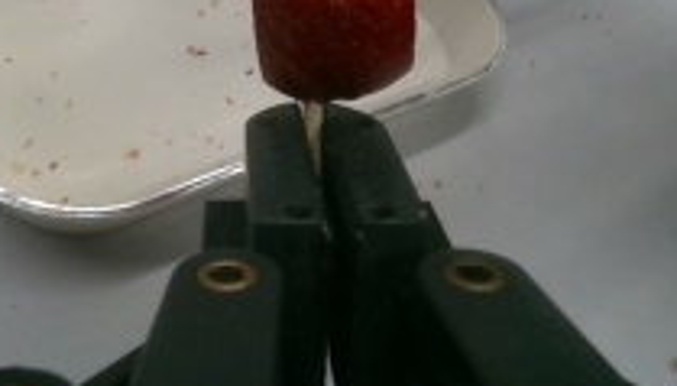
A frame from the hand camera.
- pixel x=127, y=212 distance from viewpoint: 4.9 inches
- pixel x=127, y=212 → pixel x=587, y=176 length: 5.1 inches
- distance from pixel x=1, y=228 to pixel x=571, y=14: 7.7 inches
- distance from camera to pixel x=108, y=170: 5.8 inches
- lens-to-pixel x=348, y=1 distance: 3.0 inches
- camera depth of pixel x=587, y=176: 7.9 inches
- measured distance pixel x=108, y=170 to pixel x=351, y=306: 3.5 inches
